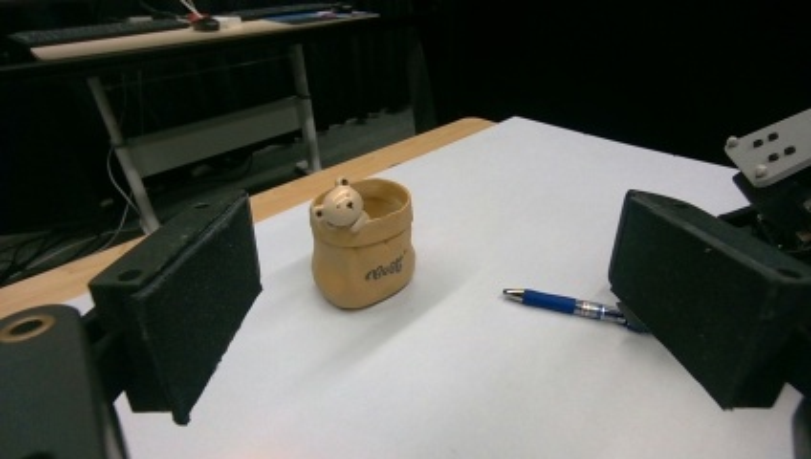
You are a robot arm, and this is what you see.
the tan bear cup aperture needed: 7 centimeters
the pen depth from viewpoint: 31 centimeters
